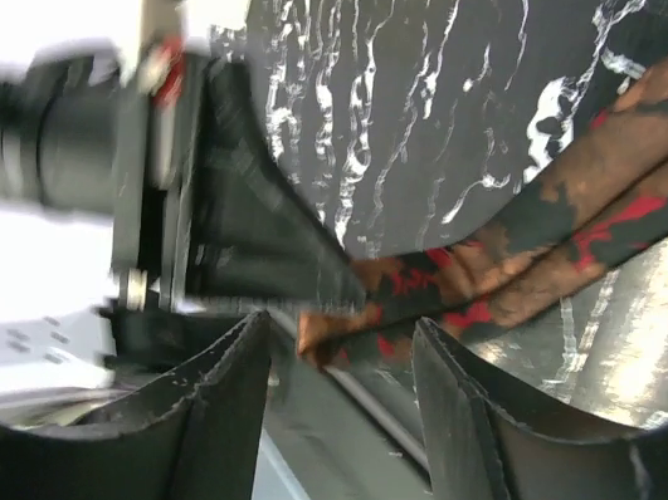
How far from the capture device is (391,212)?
33.8 cm

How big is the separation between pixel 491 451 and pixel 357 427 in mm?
319

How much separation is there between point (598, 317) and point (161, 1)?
0.23 m

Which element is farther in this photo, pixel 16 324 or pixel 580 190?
pixel 16 324

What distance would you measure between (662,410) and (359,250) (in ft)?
0.72

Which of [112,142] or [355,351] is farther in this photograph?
[355,351]

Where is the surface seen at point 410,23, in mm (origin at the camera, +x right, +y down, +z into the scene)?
(50, -147, 322)

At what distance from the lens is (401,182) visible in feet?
1.08

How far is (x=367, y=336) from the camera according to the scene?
0.754ft

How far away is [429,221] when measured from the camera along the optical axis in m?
0.31

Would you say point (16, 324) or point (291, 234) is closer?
point (291, 234)

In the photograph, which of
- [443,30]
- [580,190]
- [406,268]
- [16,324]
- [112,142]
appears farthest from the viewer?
[16,324]

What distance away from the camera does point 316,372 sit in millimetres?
418

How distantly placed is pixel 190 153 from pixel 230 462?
0.12 m

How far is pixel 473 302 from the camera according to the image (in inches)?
9.85

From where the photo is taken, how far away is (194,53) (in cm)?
17.2

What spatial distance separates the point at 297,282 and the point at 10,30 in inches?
23.08

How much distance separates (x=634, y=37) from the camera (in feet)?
0.67

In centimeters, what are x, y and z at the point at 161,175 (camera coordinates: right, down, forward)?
(-6.3, -2.8, 18.3)

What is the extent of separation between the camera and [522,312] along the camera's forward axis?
9.49 inches

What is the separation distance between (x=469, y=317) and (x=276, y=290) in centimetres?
10.4

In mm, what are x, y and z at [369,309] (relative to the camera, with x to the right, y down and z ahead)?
(16, 28, 227)

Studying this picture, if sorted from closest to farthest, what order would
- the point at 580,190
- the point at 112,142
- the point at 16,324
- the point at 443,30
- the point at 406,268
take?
the point at 112,142
the point at 580,190
the point at 406,268
the point at 443,30
the point at 16,324
